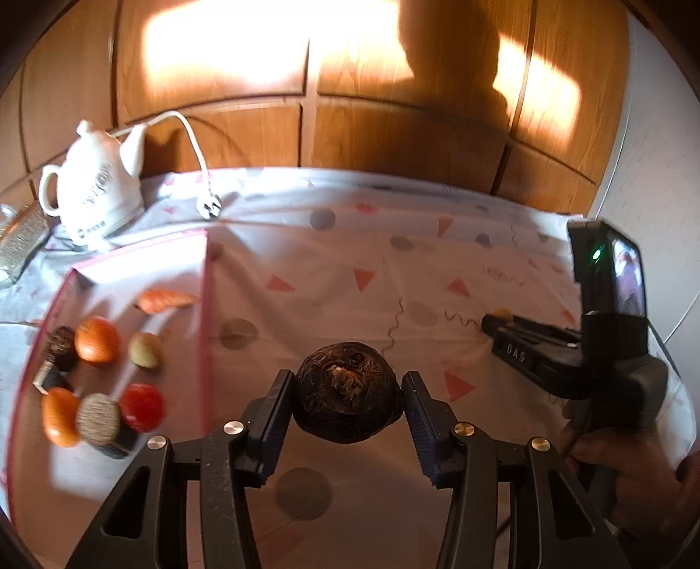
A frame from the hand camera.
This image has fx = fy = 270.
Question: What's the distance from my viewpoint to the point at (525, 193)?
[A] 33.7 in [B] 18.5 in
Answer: [B]

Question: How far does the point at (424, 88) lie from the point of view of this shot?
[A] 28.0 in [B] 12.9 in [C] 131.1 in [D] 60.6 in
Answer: [B]

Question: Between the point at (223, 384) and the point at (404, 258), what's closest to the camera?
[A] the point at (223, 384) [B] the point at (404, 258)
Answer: [A]

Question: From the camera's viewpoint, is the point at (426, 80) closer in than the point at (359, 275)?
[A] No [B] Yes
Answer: [A]

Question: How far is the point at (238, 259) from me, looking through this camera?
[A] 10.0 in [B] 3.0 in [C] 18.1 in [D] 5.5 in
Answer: [A]

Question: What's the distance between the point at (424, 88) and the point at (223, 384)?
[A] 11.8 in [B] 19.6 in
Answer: [B]

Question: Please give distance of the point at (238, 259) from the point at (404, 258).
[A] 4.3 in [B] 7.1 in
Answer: [B]

